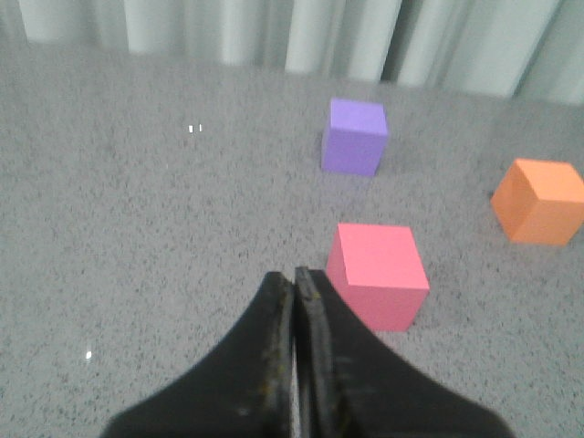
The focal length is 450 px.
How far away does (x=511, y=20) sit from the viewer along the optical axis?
63.3cm

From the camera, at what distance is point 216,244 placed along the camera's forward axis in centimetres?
40.3

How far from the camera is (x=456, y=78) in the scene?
2.343ft

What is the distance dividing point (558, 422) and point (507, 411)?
0.123 ft

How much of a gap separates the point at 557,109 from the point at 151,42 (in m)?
0.61

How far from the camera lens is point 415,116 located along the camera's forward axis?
61.4 cm

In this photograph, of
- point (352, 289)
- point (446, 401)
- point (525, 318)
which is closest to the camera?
point (446, 401)

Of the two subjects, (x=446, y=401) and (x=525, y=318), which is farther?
(x=525, y=318)

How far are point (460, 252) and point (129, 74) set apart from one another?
46.8cm

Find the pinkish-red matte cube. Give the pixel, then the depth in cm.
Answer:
(378,274), 32.3 cm

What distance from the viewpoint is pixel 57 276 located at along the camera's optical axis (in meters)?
0.36

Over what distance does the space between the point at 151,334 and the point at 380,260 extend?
0.18 m

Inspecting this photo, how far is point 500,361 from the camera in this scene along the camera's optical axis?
352mm

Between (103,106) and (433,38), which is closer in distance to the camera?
(103,106)

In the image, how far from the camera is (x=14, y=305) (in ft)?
1.10

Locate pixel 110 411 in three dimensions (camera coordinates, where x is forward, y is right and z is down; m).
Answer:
(0.291, -0.117, 0.137)

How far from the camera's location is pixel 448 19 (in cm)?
63.9

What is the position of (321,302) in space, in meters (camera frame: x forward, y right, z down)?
(0.097, 0.006, 0.023)
